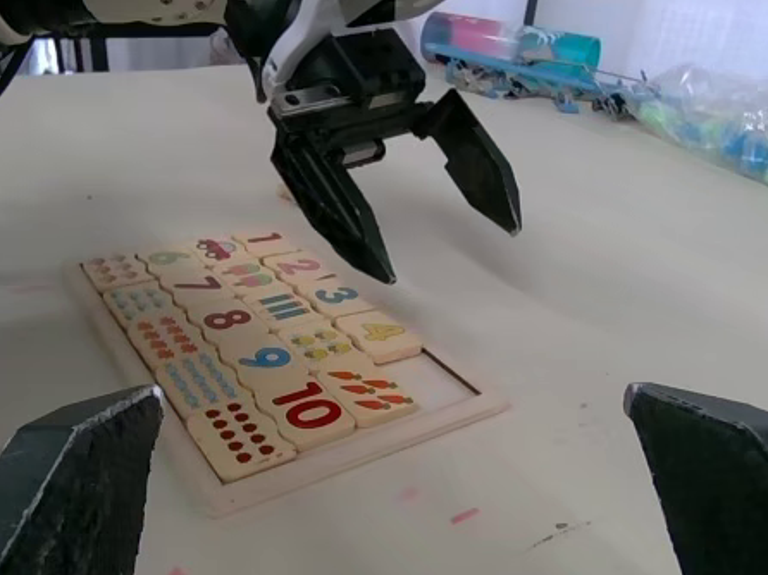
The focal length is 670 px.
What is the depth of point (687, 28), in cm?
80.7
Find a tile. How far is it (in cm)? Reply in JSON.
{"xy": [236, 438], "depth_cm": 23.7}
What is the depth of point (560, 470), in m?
0.239
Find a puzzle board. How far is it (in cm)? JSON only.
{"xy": [293, 384], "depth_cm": 26.6}
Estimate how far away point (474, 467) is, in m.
0.238
